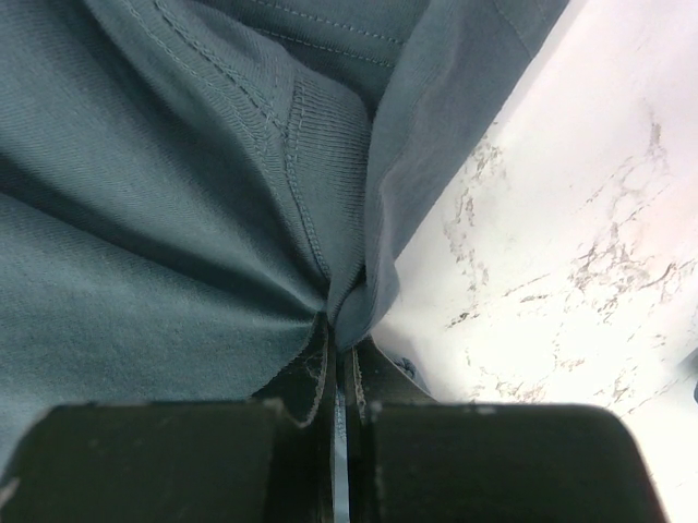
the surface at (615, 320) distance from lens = 174 mm
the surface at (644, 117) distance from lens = 129 mm
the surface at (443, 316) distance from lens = 162 mm
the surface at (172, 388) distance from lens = 163 mm
